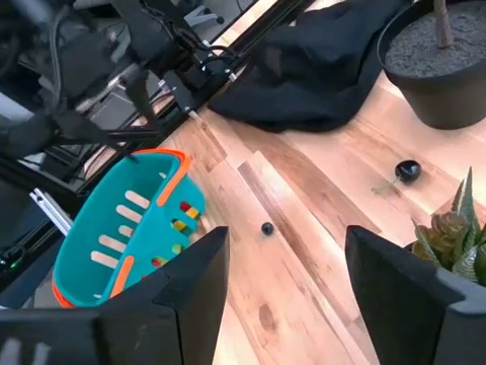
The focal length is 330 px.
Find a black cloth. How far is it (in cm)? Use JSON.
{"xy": [300, 90], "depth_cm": 48.5}
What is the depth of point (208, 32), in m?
2.992
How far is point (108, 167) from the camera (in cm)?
71.0
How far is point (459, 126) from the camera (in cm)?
34.5
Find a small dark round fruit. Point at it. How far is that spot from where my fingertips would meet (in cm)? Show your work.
Where the fingertips would meet: pixel (292, 239), depth ~ 10.9 cm
Small dark round fruit: pixel (408, 168), depth ~ 33.8 cm
Ahead = object depth - fingertip depth = 33.8 - 10.9 = 22.9 cm
Right of the fingertips ~ 14.2 cm
Down from the fingertips ~ -3.3 cm
Total distance = sqrt(ahead**2 + right**2 + down**2) = sqrt(22.9**2 + 14.2**2 + (-3.3)**2) = 27.1 cm
